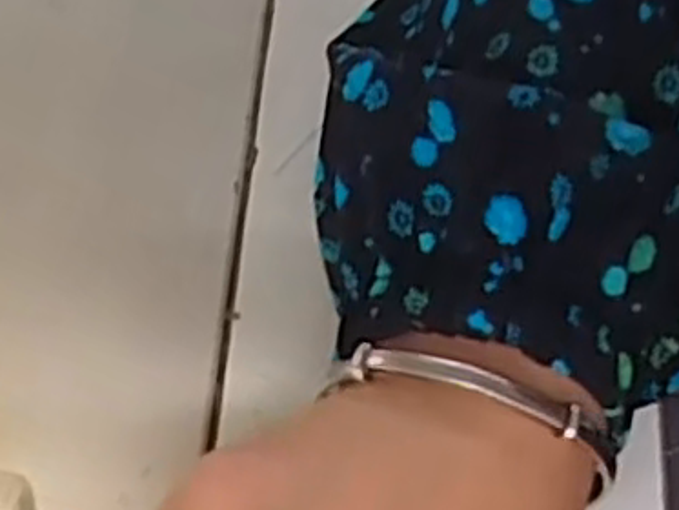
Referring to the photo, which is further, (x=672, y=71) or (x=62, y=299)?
(x=62, y=299)

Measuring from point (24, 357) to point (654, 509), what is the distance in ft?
0.53

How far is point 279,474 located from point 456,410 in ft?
0.13

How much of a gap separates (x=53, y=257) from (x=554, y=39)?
0.14 m

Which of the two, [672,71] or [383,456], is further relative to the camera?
[672,71]

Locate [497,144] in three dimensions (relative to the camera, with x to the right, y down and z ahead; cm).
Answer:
(3.4, -2.3, 24.3)

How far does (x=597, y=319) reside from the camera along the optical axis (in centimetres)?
24.4

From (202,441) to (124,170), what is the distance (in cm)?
8.1

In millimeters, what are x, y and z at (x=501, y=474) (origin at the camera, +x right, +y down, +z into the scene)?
(32, 43, 229)

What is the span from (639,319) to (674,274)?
15mm

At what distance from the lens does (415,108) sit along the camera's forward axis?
0.829 ft

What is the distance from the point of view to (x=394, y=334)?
0.24 meters

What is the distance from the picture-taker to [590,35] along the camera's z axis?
0.27 metres

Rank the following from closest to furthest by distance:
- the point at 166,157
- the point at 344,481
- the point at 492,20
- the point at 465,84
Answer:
the point at 344,481
the point at 465,84
the point at 492,20
the point at 166,157

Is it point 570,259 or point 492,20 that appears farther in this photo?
point 492,20

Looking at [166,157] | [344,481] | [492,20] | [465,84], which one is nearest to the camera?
[344,481]

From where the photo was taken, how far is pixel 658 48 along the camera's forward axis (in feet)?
0.88

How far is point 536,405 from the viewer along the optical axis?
234 mm

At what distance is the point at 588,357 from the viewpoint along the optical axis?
240 millimetres

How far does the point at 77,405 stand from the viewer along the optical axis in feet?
0.94

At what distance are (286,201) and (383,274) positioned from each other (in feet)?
0.23

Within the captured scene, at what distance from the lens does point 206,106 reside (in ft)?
1.08

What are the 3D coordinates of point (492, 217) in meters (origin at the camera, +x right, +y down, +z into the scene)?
(0.032, -0.008, 0.244)
